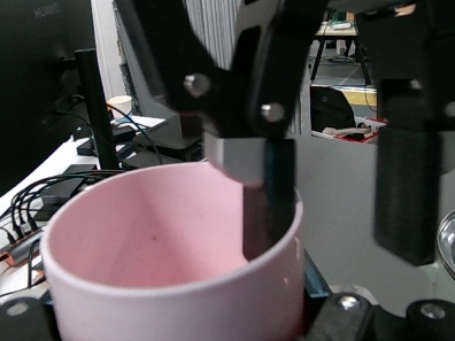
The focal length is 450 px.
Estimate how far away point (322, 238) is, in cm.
77.8
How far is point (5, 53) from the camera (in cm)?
73.1
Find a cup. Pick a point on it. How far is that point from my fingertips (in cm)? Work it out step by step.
Where the fingertips would meet: at (198, 277), depth: about 16.4 cm
Cup: at (160, 296), depth: about 8.2 cm
Ahead = object depth - fingertip depth = 8.2 - 16.4 = -8.2 cm
Right of the fingertips: about -0.2 cm
Down from the fingertips: about -2.7 cm
Distance = sqrt(ahead^2 + right^2 + down^2) = sqrt((-8.2)^2 + (-0.2)^2 + (-2.7)^2) = 8.6 cm
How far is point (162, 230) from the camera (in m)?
0.143
